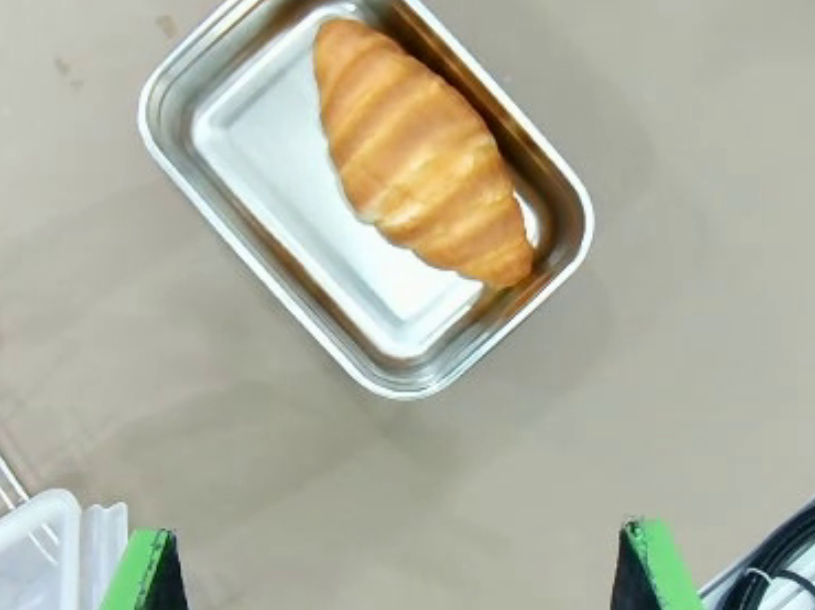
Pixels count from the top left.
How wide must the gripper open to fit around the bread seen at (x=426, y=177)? Best guess: 67 mm.
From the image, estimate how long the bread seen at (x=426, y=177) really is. About 127 mm, I think.
